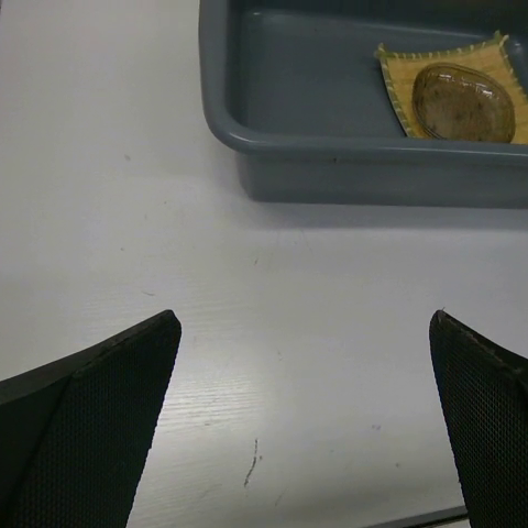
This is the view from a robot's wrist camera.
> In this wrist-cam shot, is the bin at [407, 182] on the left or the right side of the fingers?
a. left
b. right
b. right
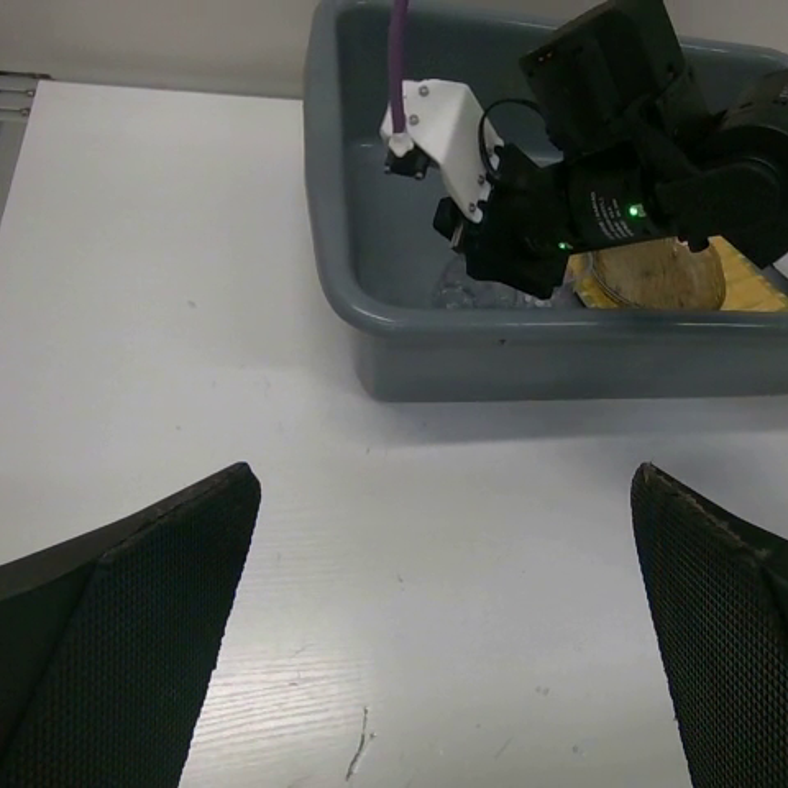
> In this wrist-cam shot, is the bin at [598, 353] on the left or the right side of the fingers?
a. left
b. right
b. right
